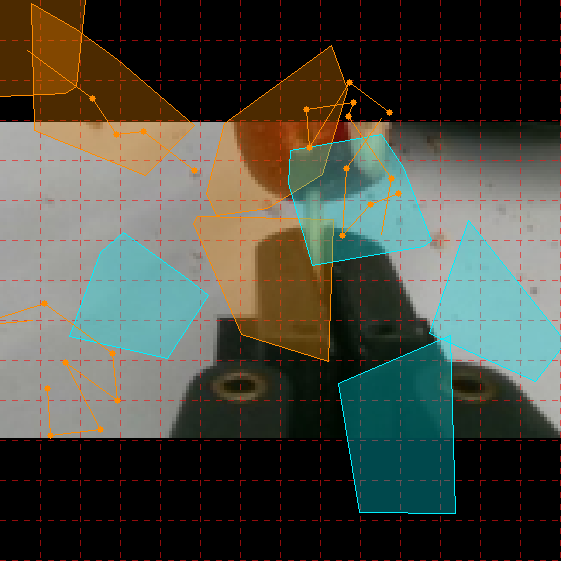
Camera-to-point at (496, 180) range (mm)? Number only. 185
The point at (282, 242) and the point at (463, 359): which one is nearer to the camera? point at (282, 242)
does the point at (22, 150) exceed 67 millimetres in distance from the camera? yep
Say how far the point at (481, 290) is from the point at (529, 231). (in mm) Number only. 27
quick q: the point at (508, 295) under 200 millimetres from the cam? yep
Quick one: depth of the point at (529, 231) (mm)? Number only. 176
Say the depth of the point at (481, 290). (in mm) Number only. 162
